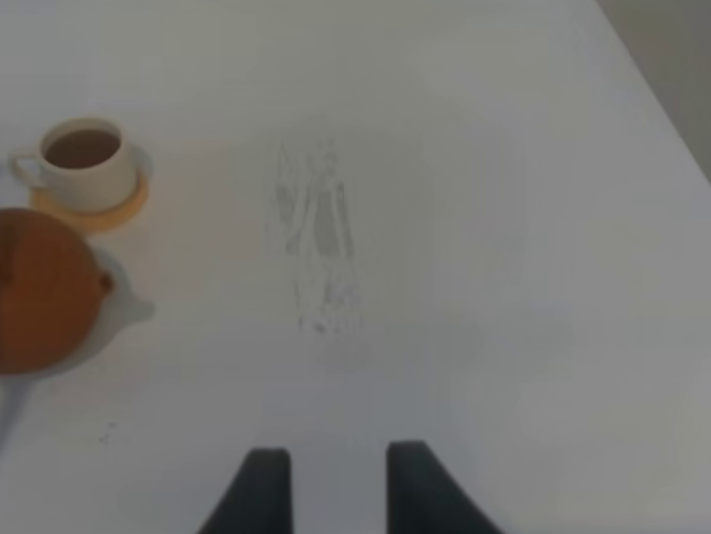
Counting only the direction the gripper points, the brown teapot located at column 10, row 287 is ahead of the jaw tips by 22.9 centimeters.
